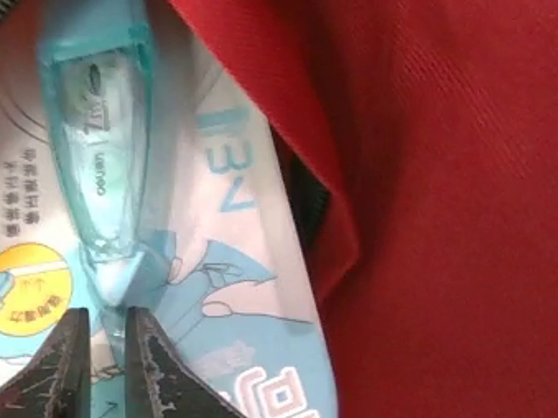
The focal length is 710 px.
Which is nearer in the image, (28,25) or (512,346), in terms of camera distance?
(512,346)

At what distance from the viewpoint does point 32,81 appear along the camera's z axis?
0.16m

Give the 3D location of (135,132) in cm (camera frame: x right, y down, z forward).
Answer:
(-3.1, -1.6, 15.0)

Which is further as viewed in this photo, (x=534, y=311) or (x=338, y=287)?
(x=338, y=287)

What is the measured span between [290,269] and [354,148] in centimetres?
2.9

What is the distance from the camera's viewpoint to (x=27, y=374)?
100mm

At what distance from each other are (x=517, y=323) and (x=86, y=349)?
0.08 meters

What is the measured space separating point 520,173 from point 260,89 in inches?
1.86

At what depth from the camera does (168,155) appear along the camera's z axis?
153mm

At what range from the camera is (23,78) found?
160 mm

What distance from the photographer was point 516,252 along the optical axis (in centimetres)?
13.5

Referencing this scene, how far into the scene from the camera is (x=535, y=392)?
0.443 feet

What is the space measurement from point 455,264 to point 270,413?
0.146 feet

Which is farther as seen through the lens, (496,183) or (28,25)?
(28,25)

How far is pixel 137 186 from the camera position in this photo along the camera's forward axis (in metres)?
0.15

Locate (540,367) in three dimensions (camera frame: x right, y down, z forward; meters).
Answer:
(0.044, 0.028, 0.134)

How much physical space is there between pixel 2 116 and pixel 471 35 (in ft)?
0.33

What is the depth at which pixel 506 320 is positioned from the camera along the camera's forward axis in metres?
0.14

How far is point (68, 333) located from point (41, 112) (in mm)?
60

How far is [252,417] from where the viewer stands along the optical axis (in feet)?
0.45

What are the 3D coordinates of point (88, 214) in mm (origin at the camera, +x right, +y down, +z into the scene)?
(-40, 1, 146)
